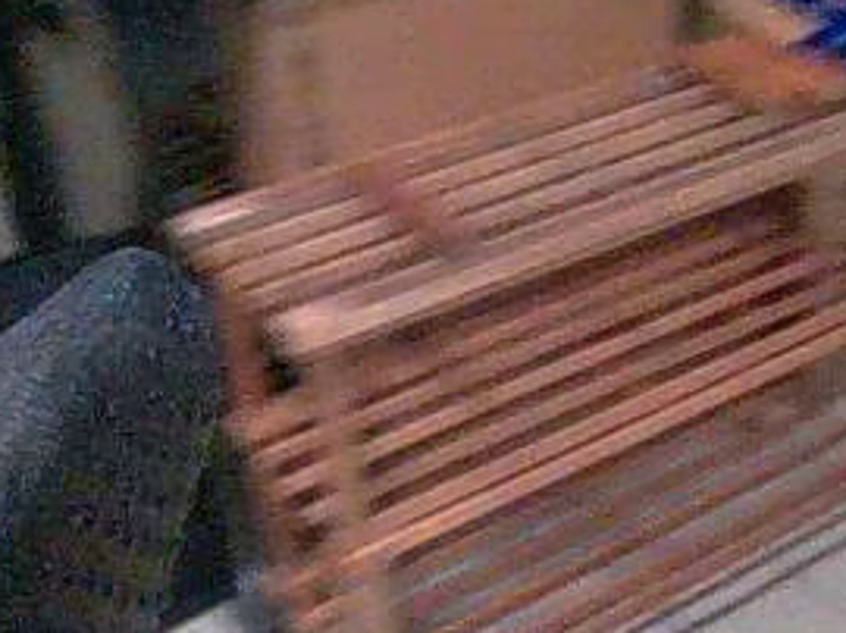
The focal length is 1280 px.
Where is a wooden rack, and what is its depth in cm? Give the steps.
Pixel: (531, 340)
Endpoints: (533, 109), (682, 598)
Size in pixels = √((682 - 533)² + (598 - 109)²) = 511 px
Physical size ≈ 42.7 cm
Distance = focal length · physical size / size in pixels = 1280 · 42.7 / 511 = 107.0 cm
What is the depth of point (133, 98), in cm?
93.3
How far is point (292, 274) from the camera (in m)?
0.877
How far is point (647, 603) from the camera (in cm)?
105.0
